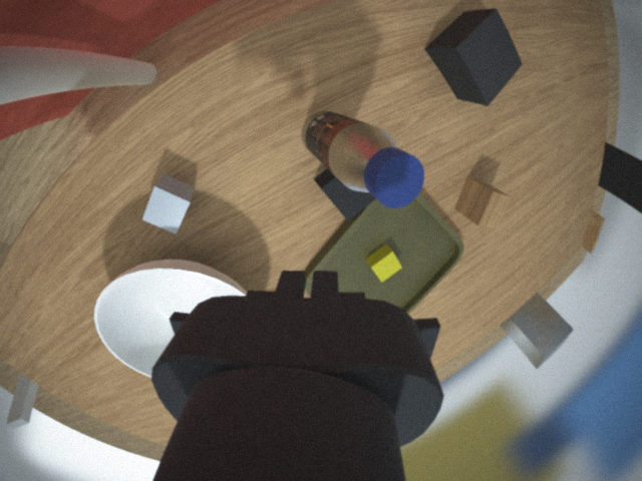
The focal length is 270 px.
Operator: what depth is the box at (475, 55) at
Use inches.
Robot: approximately 6.9 inches
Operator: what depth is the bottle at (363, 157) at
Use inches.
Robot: approximately 5.4 inches
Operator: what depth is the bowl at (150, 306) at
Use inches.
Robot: approximately 10.6 inches
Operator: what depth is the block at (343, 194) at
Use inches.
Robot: approximately 9.6 inches
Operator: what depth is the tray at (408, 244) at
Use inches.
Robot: approximately 13.3 inches
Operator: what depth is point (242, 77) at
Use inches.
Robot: approximately 7.3 inches
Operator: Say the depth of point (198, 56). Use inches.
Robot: approximately 31.8 inches
